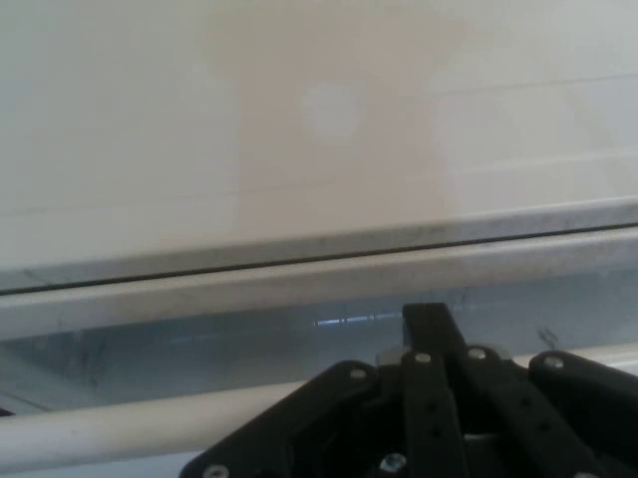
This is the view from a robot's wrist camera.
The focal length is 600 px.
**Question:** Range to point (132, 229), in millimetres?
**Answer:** around 204 mm

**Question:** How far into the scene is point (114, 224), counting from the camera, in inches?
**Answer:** around 8.1 in

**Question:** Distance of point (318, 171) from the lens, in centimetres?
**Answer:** around 21.4 cm

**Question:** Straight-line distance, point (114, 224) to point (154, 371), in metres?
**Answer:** around 0.298 m

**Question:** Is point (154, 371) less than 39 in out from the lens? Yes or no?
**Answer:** yes

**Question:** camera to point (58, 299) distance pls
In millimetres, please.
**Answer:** around 217 mm

